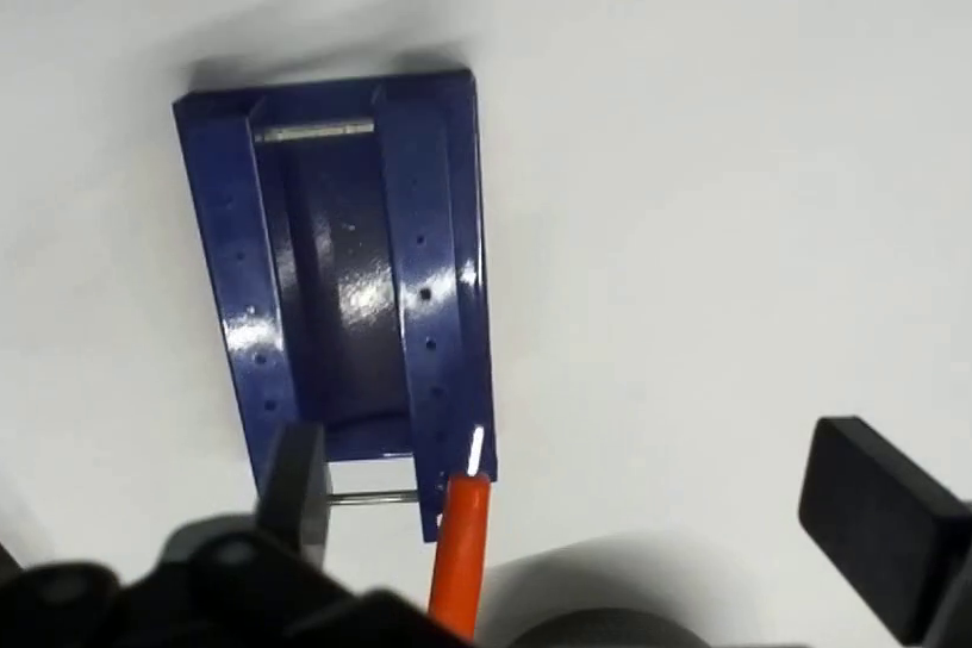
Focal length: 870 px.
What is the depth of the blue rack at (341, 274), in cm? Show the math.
Real size ~ 21.3 cm
Opposite edges: (323, 81), (359, 504)
Size in the image = sqrt((359 - 323)**2 + (504 - 81)**2) = 425 px
Distance = focal length * real size / size in the image = 870 * 21.3 / 425 = 43.6 cm
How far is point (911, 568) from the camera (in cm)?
12.7
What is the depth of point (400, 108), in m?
0.354
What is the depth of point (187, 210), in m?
0.417
